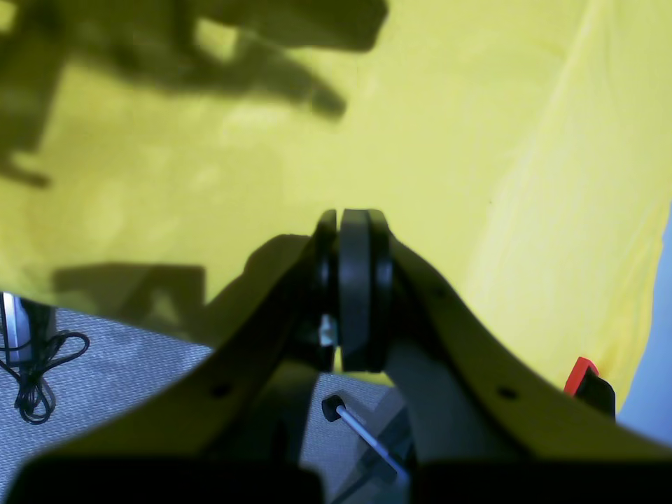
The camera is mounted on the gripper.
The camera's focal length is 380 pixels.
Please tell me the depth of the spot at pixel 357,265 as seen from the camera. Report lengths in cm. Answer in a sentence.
The spot at pixel 357,265 is at a depth of 9.2 cm.
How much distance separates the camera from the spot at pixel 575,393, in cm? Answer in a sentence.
From the lens, the spot at pixel 575,393 is about 29.1 cm away.
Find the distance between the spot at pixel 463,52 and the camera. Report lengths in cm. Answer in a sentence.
From the viewpoint of this photo, the spot at pixel 463,52 is 19.1 cm away.
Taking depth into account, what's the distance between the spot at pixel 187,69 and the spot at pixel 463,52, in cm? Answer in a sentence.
Measured in 3D, the distance from the spot at pixel 187,69 to the spot at pixel 463,52 is 13.4 cm.
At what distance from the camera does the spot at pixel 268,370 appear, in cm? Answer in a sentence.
The distance between the lens and the spot at pixel 268,370 is 6.5 cm.
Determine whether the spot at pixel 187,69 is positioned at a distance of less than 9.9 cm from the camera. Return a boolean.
false
